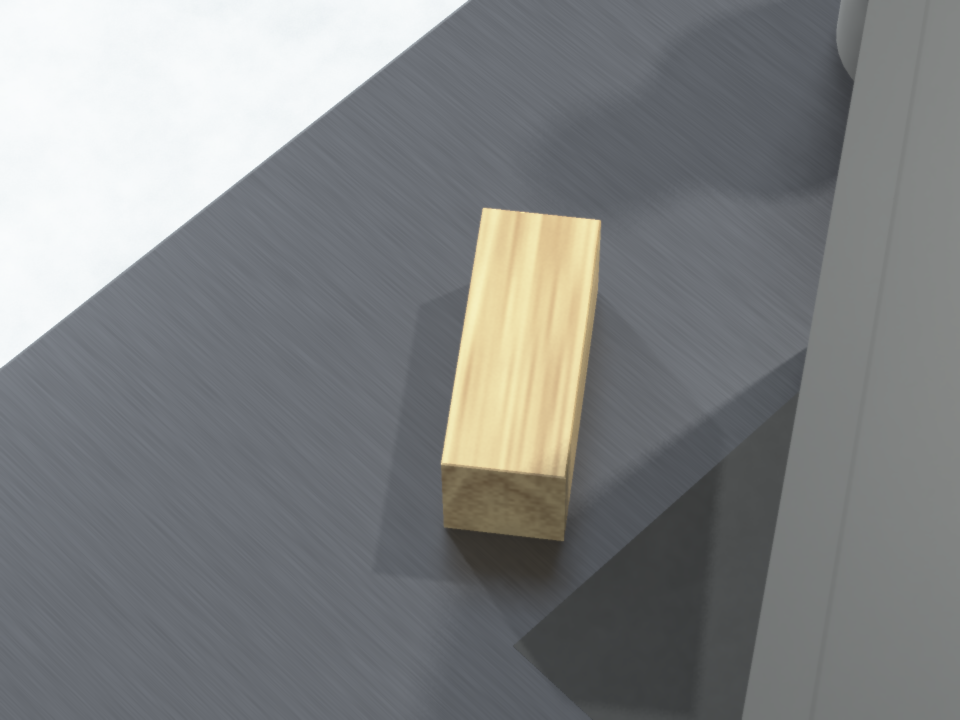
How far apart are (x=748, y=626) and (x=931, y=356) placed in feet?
0.682

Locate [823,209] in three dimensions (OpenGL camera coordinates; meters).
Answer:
(0.104, 0.045, -0.849)

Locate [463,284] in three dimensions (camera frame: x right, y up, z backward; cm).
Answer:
(-0.5, 2.2, -83.6)

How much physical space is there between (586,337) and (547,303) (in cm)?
1.5

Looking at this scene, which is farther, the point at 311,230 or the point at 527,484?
the point at 311,230

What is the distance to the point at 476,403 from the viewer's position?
2.532 feet

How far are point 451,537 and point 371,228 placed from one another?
0.108m

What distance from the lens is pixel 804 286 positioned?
83.4 centimetres

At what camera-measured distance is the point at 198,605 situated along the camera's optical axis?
2.565 ft

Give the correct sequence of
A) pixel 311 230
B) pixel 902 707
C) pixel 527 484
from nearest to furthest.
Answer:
pixel 902 707
pixel 527 484
pixel 311 230

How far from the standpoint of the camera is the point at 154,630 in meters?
0.778

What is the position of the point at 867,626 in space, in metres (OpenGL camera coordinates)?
(0.076, -0.052, -0.551)

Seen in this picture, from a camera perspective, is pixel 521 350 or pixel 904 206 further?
pixel 521 350

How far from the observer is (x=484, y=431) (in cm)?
76.7

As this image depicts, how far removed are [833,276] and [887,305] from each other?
0.013 metres

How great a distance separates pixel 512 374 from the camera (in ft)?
2.547

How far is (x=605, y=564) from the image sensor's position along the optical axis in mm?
787

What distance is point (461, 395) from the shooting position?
0.773 meters

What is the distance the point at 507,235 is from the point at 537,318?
0.096 feet

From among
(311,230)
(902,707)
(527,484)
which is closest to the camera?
(902,707)

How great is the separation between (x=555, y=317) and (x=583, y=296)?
0.011 m

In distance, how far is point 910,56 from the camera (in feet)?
2.044

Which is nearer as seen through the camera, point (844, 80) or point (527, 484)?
point (527, 484)
